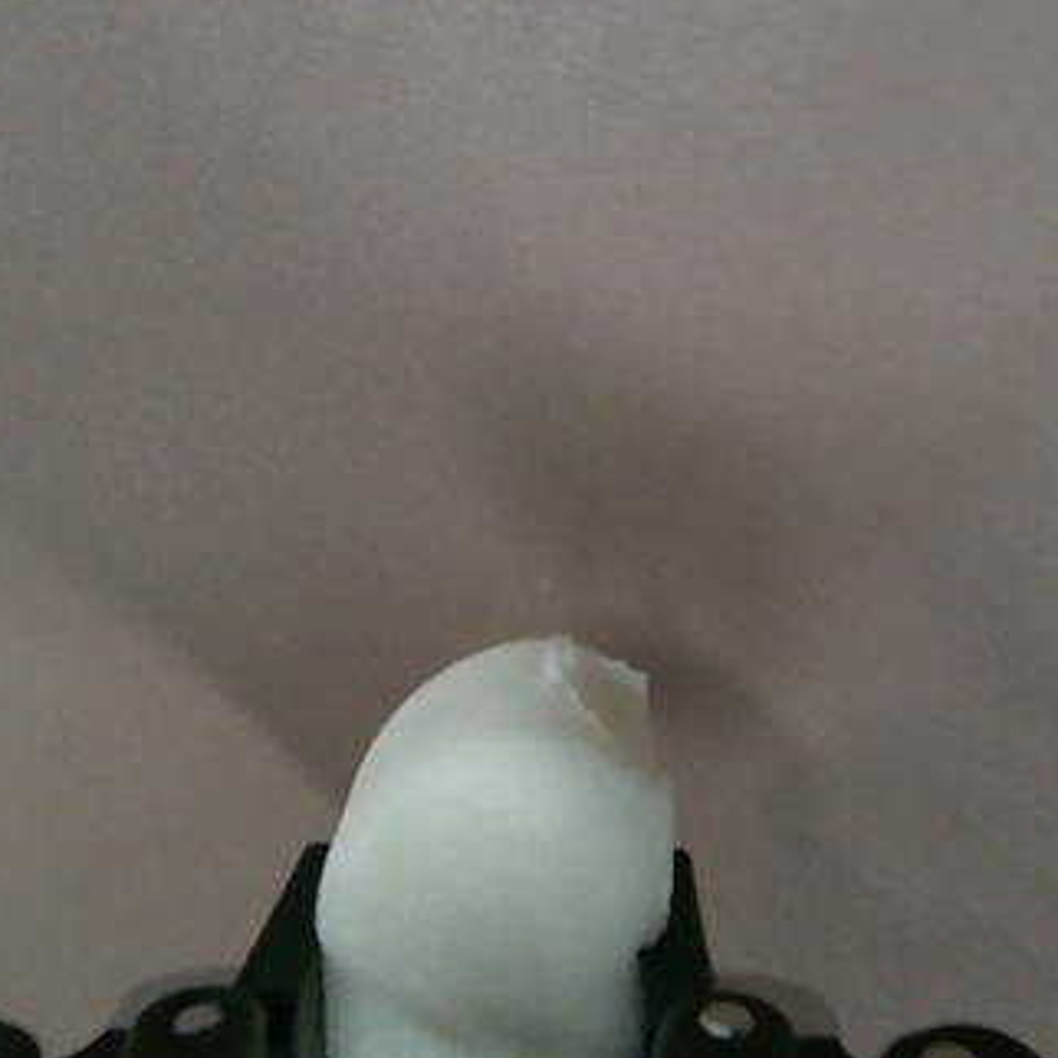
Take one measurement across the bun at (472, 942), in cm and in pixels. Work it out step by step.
Actual span: about 3.4 cm
Opposite edges: (317, 918), (635, 968)
Span in the image = sqrt((635 - 317)^2 + (968 - 918)^2) = 322 px
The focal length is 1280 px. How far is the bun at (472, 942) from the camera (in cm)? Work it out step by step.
Distance from the camera = focal length * actual span / span in the image = 1280 * 3.4 / 322 = 13.5 cm
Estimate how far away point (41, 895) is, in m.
0.21
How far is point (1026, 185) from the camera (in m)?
0.16
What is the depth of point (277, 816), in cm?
19.7
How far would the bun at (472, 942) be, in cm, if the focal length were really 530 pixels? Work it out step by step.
Distance from the camera = focal length * actual span / span in the image = 530 * 3.4 / 322 = 5.6 cm
